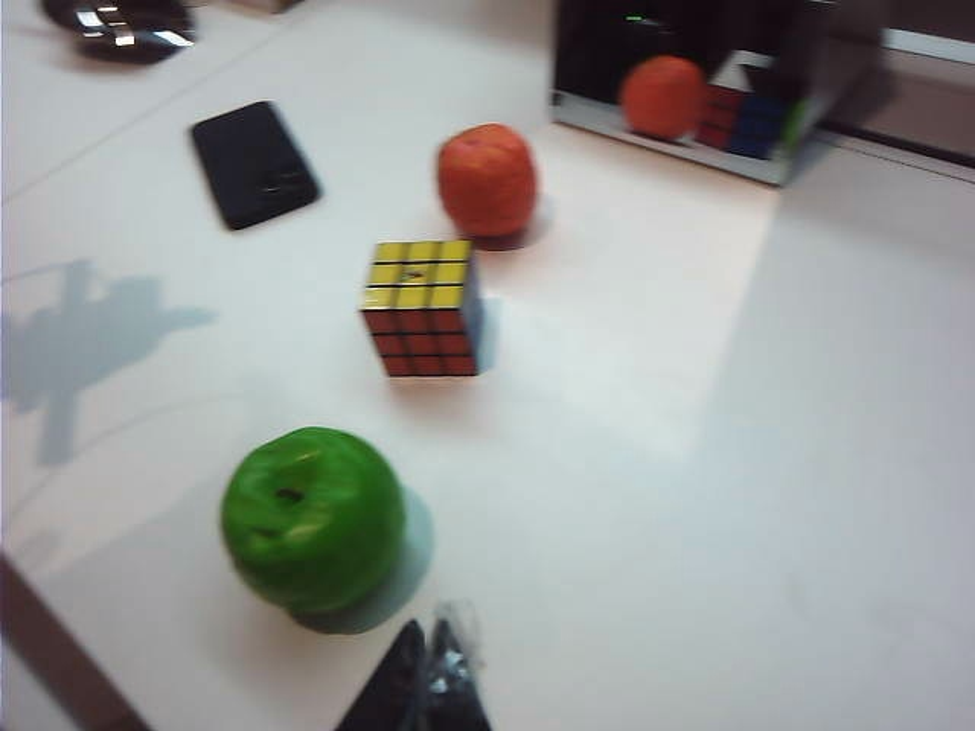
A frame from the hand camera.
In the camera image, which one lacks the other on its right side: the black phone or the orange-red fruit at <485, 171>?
The orange-red fruit
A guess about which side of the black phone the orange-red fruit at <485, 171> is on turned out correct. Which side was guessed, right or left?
Right
